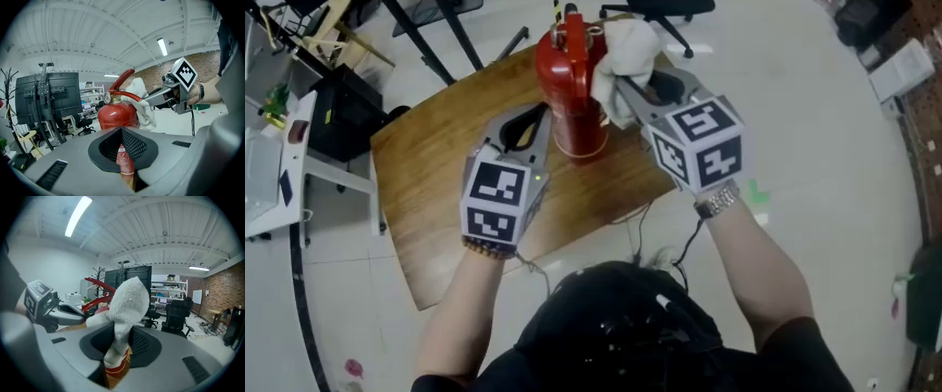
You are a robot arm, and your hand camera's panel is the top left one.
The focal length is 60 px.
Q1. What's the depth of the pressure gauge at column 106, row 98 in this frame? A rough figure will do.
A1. 16 cm.

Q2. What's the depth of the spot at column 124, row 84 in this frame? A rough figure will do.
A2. 433 cm.

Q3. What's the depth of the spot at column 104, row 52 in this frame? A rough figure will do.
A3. 188 cm.

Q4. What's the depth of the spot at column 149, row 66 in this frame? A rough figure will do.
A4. 294 cm.

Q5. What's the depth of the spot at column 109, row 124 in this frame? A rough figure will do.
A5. 13 cm.

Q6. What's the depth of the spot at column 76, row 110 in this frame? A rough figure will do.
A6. 74 cm.

